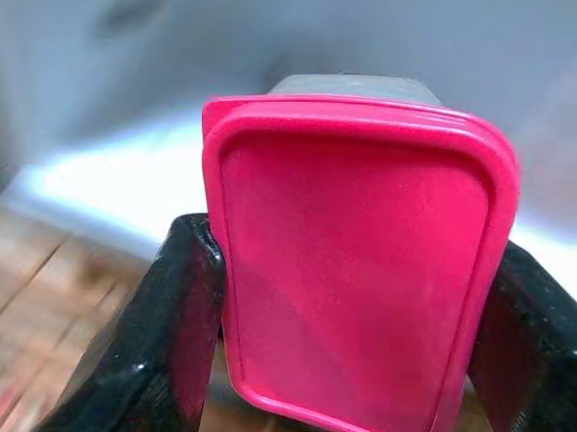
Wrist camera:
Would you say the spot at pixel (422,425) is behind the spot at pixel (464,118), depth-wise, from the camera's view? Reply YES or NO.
YES

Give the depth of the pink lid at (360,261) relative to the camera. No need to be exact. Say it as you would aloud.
seventy-eight millimetres

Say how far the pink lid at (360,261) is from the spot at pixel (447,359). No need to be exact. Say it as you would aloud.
twenty-seven millimetres

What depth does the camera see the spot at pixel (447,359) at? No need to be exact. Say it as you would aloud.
eighty millimetres

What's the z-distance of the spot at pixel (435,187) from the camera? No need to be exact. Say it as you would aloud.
sixty-eight millimetres

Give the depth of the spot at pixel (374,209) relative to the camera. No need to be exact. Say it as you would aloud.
seventy-three millimetres

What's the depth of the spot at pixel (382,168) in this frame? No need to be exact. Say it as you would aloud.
seventy millimetres

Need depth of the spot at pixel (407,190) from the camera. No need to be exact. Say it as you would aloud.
seventy millimetres

